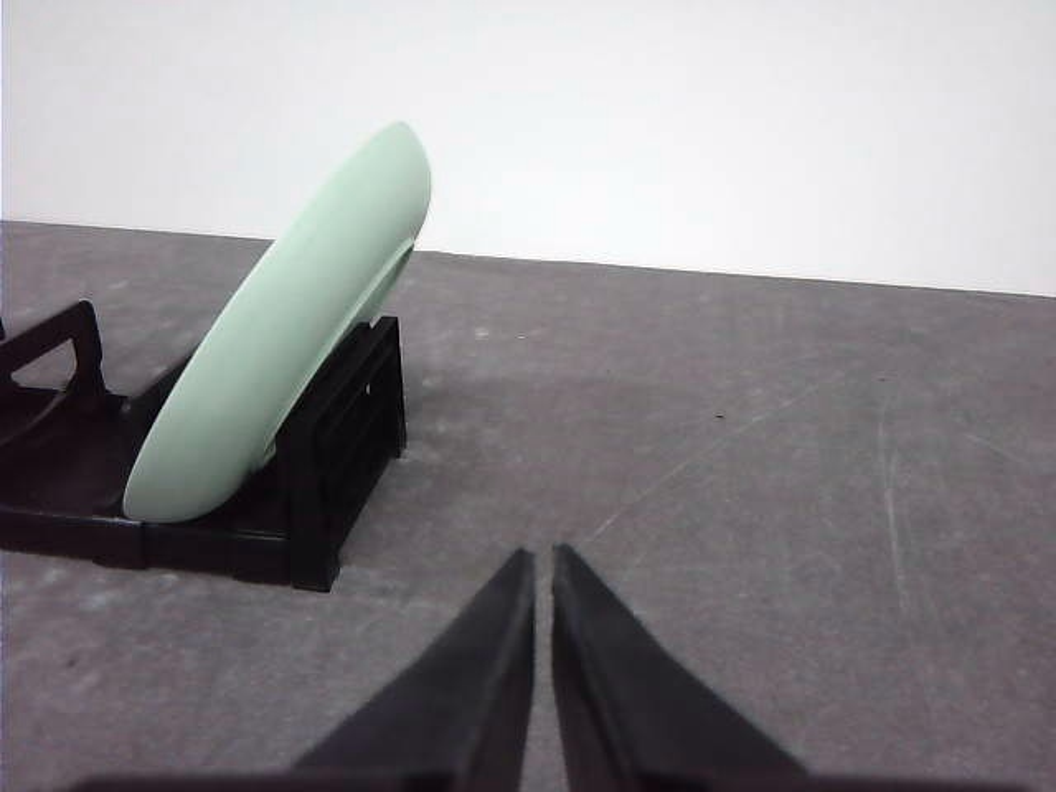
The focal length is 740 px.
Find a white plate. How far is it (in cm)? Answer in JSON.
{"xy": [320, 281], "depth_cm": 24.3}
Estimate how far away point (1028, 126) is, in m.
0.63
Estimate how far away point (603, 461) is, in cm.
41.0
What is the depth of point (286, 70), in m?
0.68
